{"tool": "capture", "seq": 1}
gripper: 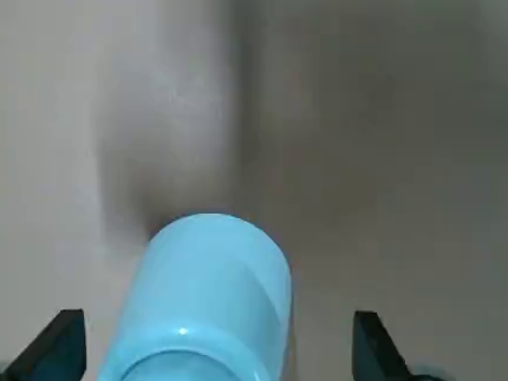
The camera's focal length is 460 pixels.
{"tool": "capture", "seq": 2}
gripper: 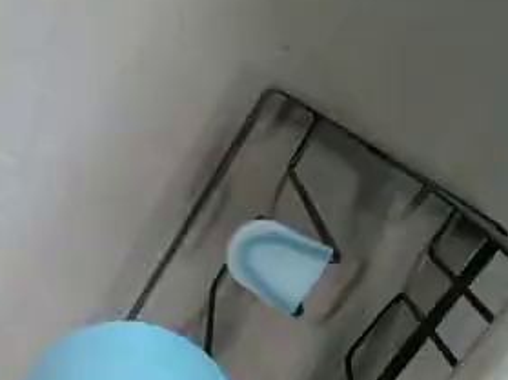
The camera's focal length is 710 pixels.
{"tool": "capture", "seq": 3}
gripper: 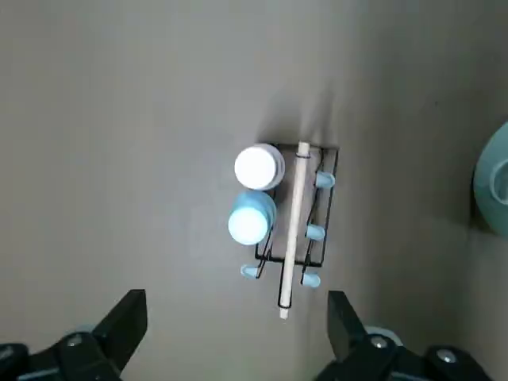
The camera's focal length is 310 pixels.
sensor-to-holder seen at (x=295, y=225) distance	41 cm.
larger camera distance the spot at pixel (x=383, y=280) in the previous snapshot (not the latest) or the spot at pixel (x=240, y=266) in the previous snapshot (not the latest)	The spot at pixel (x=383, y=280) in the previous snapshot (not the latest).
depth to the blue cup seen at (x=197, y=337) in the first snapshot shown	13 cm.
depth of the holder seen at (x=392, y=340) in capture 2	36 cm.
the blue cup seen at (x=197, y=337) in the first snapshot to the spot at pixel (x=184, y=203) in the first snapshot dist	9 cm.
